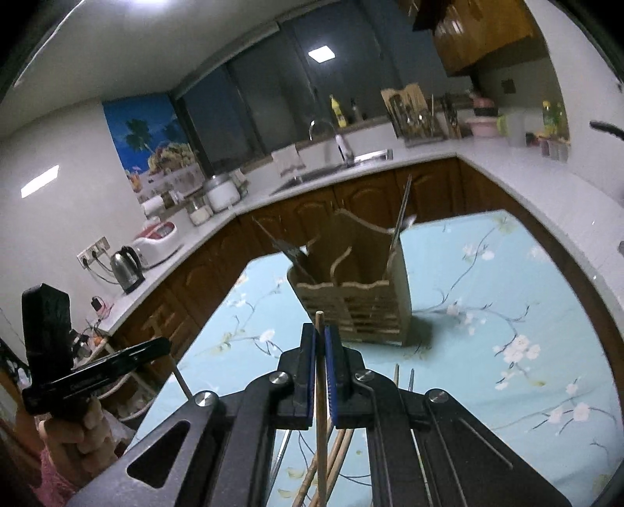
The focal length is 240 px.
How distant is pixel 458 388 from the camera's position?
0.222 metres

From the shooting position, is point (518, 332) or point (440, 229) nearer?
point (518, 332)

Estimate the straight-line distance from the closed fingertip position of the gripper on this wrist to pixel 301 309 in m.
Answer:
0.348

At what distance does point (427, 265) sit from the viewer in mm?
432

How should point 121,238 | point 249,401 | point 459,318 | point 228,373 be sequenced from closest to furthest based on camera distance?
point 249,401 → point 459,318 → point 228,373 → point 121,238

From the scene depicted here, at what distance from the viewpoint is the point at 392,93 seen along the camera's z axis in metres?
1.203

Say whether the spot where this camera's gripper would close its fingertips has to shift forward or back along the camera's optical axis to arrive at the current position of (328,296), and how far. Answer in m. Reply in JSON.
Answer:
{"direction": "forward", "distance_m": 0.185}

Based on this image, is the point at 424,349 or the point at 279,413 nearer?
the point at 279,413

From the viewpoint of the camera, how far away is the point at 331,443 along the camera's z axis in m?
0.228

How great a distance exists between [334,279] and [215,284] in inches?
48.00

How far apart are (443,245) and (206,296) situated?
121.8 centimetres

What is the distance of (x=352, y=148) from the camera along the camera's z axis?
1591 millimetres

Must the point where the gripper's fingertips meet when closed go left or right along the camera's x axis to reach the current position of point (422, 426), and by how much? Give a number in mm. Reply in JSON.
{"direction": "right", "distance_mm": 29}

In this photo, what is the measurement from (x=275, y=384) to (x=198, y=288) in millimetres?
1315

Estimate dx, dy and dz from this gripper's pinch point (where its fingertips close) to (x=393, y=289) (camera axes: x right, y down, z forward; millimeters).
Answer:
(85, -11, 133)

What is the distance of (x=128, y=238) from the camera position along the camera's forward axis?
1.268 m

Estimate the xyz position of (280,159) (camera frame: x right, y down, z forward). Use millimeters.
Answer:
(-291, -867, 1783)

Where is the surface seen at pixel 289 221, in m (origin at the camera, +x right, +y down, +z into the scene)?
(-0.173, -0.288, 1.484)

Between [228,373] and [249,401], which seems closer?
[249,401]

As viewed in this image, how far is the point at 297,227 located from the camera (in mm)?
1493

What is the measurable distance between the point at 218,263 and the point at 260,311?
3.253ft

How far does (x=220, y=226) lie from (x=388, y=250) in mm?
1344

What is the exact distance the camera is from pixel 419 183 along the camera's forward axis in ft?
3.692

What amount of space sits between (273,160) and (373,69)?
1124mm

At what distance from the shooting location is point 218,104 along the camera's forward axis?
69.95 inches

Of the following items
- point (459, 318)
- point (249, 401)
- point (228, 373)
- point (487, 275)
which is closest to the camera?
point (249, 401)

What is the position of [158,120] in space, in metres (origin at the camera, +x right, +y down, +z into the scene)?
(-1.510, -1.402, 1.589)
